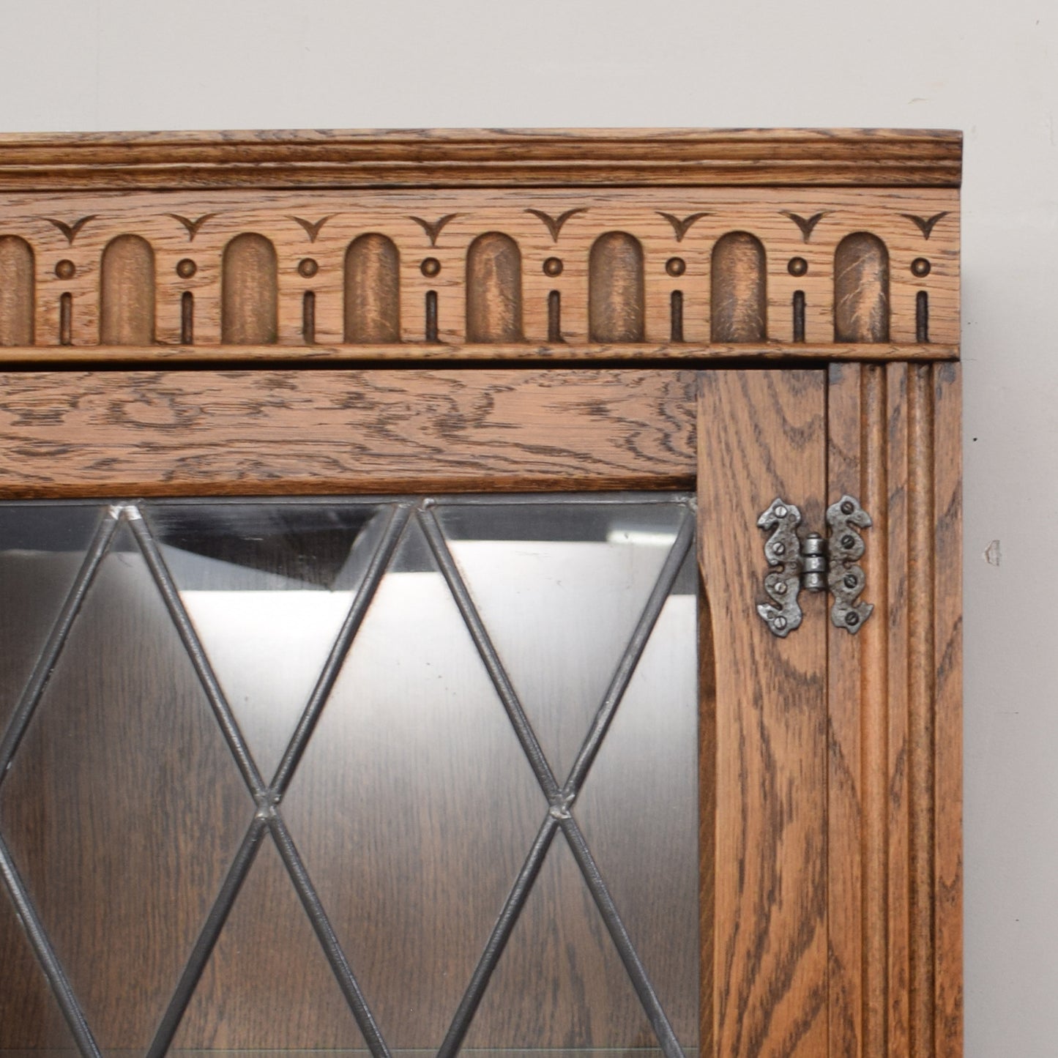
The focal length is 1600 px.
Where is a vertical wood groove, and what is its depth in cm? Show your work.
Pixel: (493, 289)
Edge pixels: (493, 232), (494, 341)
Apparent span = √((494 - 493)² + (341 - 232)²) = 109 px
Actual span ≈ 4.8 cm
Distance from the camera = focal length · actual span / apparent span = 1600 · 4.8 / 109 = 70.5 cm
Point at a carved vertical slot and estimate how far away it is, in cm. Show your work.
Pixel: (249, 291)
Edge pixels: (247, 344), (250, 232)
Apparent span = √((250 - 247)² + (344 - 232)²) = 112 px
Actual span ≈ 5.0 cm
Distance from the camera = focal length · actual span / apparent span = 1600 · 5.0 / 112 = 71.4 cm
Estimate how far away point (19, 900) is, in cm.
74.0
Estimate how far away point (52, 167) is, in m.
0.710
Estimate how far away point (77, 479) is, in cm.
71.3
